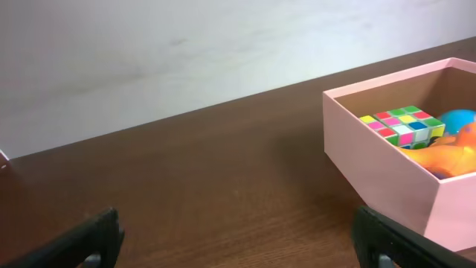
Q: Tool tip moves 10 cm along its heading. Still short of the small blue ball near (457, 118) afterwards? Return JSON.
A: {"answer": true}
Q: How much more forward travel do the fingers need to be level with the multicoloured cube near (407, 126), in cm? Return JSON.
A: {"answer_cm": 19.9}
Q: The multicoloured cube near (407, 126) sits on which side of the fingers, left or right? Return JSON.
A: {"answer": "right"}
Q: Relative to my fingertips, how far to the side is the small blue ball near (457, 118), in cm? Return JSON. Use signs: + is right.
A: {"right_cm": 26.3}
